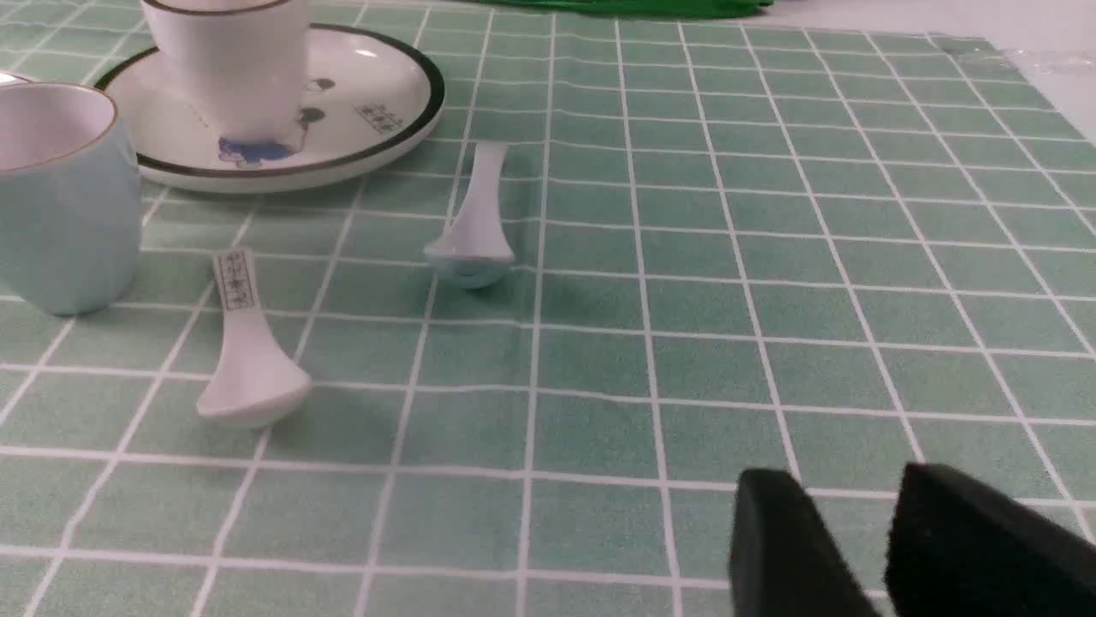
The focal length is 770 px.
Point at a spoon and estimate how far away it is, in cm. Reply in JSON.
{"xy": [260, 384], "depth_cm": 29.3}
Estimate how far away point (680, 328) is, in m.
0.343
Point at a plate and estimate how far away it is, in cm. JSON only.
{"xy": [374, 91], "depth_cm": 47.6}
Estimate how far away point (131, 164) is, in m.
0.313
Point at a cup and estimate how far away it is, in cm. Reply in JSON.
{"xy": [70, 178], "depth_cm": 28.1}
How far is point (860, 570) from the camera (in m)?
0.258
